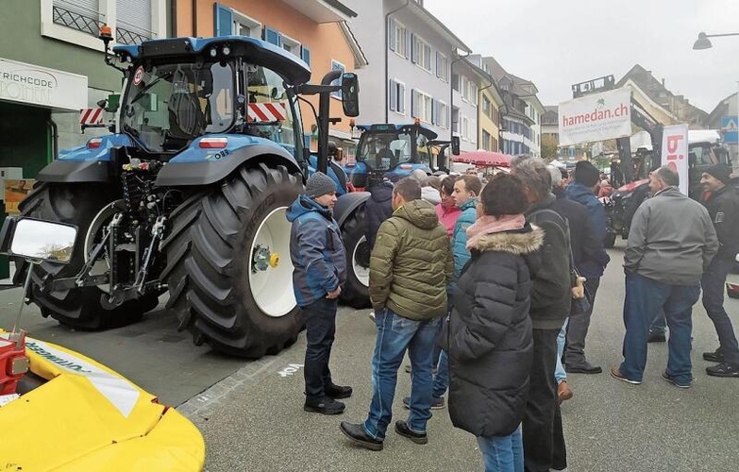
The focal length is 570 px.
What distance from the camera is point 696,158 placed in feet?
44.6

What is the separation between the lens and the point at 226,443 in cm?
328

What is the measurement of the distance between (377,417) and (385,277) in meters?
0.81

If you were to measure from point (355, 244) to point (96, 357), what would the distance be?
2.98 meters

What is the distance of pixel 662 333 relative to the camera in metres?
5.69

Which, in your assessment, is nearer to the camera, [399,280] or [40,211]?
[399,280]

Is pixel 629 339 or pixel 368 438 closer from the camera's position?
pixel 368 438

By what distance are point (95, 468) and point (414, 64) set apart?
2636 cm

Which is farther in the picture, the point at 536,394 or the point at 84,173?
the point at 84,173

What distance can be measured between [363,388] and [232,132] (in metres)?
2.36

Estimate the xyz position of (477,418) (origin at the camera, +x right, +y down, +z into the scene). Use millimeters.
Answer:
(457, 775, 2418)

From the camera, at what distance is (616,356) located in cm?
518

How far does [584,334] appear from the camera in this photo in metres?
4.84

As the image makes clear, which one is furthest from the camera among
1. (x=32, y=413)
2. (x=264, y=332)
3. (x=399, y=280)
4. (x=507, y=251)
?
(x=264, y=332)

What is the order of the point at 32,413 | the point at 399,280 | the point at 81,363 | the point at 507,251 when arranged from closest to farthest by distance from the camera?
the point at 32,413
the point at 81,363
the point at 507,251
the point at 399,280

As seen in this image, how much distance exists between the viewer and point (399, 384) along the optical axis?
14.2 feet

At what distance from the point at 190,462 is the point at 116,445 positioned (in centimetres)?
21

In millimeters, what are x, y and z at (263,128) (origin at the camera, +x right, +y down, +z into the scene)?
(-956, -969, 5152)

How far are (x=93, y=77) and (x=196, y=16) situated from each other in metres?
2.99

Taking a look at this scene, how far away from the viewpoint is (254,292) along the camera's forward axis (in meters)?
4.64

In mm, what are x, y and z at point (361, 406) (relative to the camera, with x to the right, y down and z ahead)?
(-58, 1165, 3896)

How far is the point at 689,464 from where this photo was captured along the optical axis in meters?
3.20

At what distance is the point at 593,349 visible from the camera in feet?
17.7
